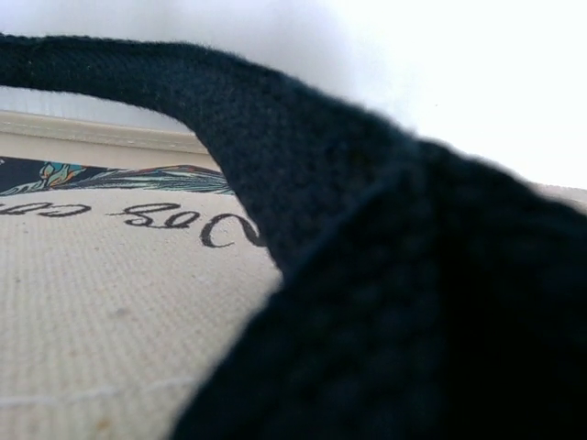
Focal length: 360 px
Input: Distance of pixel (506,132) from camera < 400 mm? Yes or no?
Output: Yes.
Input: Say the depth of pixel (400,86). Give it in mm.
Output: About 245 mm.
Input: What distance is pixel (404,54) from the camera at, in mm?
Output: Roughly 239 mm.
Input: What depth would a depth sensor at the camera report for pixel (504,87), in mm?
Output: The camera is 250 mm from pixel (504,87).
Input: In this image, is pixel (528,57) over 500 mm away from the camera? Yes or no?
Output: No.
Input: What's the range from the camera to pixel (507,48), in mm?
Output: 242 mm from the camera.
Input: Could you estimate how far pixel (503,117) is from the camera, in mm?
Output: Somewhere near 256 mm.
